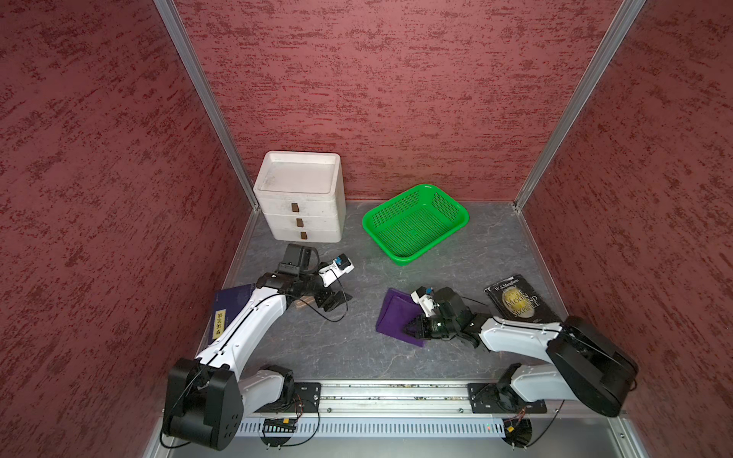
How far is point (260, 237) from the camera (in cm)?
111.9
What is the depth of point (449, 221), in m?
1.145
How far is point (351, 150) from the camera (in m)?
1.066
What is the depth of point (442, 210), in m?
1.166
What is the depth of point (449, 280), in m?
0.998
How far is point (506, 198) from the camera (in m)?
1.261
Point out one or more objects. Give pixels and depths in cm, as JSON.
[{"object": "green plastic basket", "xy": [403, 226], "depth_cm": 114.1}, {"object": "white three-drawer box", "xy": [301, 195], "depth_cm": 90.3}]
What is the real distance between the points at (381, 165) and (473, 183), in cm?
40.9
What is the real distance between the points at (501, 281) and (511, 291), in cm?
4.2
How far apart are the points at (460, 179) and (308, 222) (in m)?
0.657
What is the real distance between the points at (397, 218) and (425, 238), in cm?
14.5
